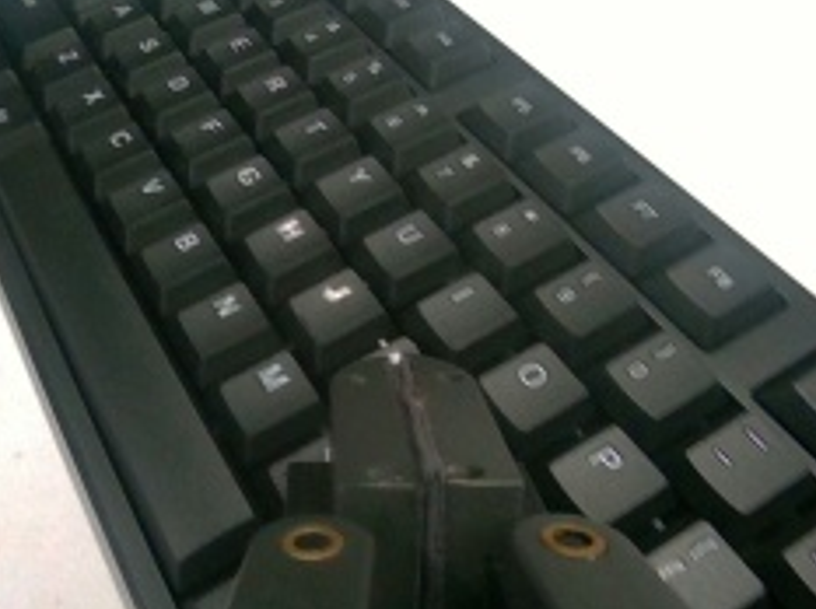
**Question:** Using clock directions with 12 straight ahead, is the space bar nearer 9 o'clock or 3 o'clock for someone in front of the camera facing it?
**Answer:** 3 o'clock

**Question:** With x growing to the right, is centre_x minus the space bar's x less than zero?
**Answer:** no

